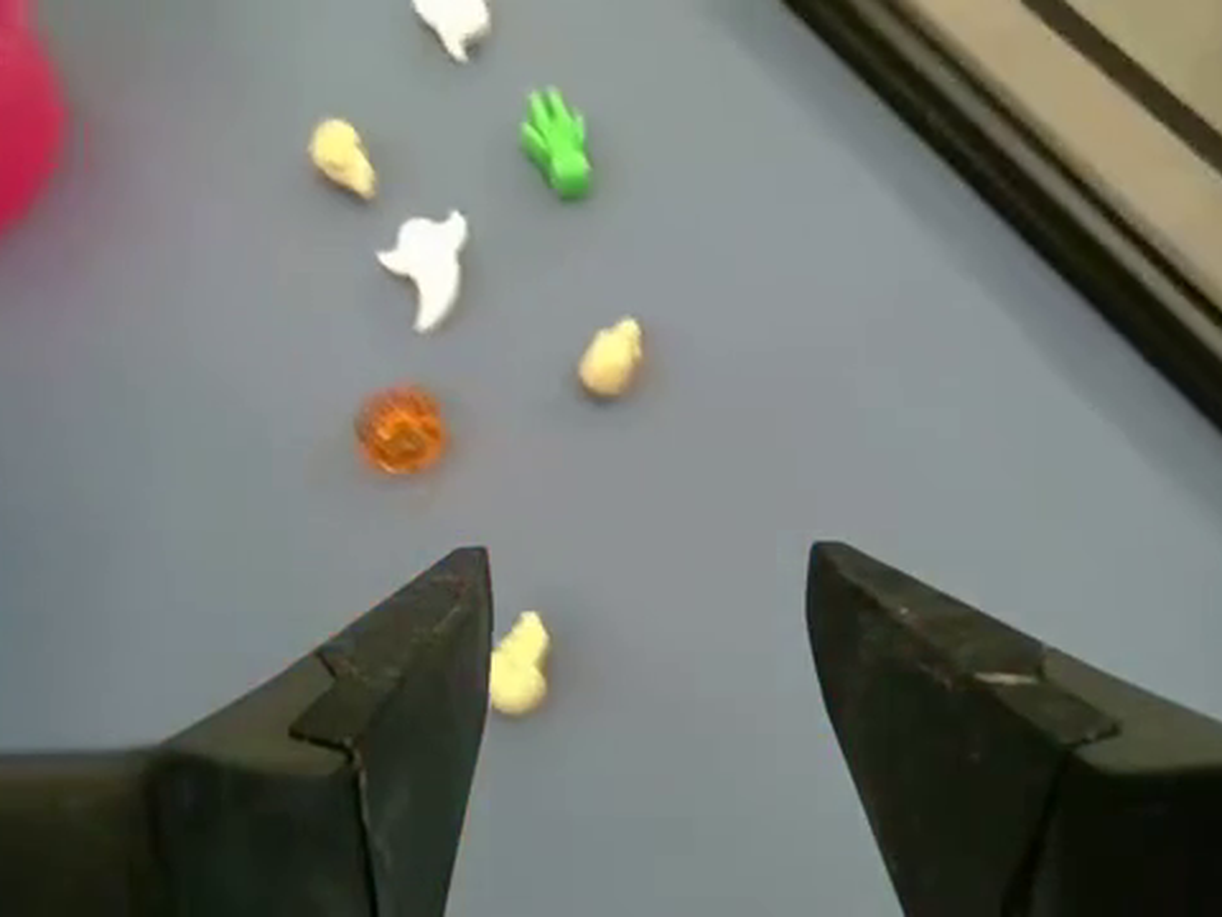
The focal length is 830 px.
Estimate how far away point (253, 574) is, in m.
0.213
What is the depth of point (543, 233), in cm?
25.3
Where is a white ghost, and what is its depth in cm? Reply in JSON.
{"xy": [426, 263], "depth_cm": 23.9}
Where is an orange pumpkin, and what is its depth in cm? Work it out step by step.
Pixel: (403, 426)
Edge pixels: (357, 429), (446, 429)
Size in pixels = 446 − 357 = 89 px
Real size ≈ 2.4 cm
Distance = focal length × real size ÷ size in pixels = 830 × 2.4 ÷ 89 = 22.4 cm
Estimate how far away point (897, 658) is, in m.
0.082
